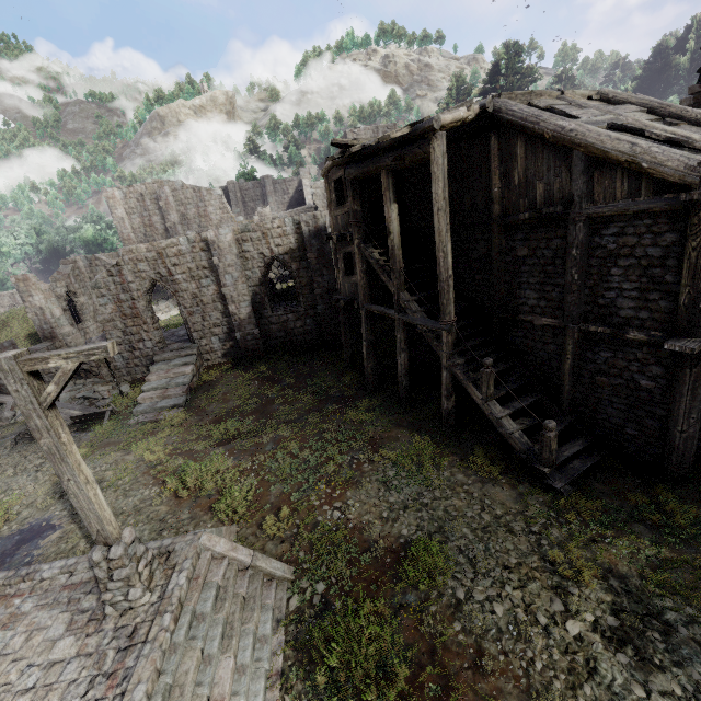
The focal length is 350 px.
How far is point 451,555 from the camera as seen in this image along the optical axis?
25.3 ft

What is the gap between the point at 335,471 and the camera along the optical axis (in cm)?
1106

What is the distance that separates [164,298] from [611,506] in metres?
37.7

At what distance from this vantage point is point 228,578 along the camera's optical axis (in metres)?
7.14

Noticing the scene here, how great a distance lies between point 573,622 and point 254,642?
228 inches

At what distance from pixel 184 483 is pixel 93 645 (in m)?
6.12

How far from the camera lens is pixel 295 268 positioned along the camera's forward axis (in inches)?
779

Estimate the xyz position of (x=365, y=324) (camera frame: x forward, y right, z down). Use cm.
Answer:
(1481, 62, -109)

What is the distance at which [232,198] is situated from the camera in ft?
143

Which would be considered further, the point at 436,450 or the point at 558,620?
the point at 436,450

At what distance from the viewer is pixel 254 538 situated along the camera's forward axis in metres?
9.15

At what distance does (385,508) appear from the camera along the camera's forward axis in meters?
9.37

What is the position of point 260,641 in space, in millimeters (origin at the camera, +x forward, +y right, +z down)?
(6613, -1705, 5487)

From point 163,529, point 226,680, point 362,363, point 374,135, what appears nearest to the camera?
point 226,680

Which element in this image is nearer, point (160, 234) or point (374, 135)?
point (160, 234)

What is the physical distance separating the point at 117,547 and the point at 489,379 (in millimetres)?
9185

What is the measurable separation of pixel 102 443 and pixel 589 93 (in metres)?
22.5

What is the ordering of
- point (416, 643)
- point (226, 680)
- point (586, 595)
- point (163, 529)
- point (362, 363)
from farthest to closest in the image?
point (362, 363)
point (163, 529)
point (586, 595)
point (416, 643)
point (226, 680)

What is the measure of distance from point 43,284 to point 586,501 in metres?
31.1

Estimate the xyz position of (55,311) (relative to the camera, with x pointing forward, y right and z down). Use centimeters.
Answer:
(2392, -2015, -265)

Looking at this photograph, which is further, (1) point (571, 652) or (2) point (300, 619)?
(2) point (300, 619)

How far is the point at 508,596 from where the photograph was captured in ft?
22.5

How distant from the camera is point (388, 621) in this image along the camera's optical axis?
642cm
